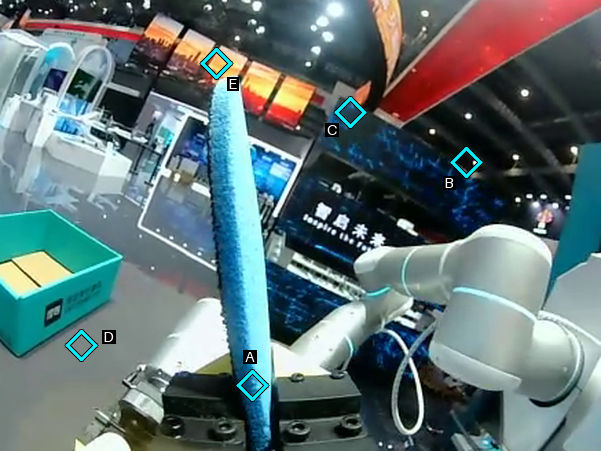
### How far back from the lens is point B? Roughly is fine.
about 6.5 m

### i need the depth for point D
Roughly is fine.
about 0.4 m

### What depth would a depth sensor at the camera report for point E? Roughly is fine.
about 5.5 m

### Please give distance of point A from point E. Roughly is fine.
about 6.8 m

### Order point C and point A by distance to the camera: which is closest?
point A

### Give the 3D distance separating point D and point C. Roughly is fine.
about 2.4 m

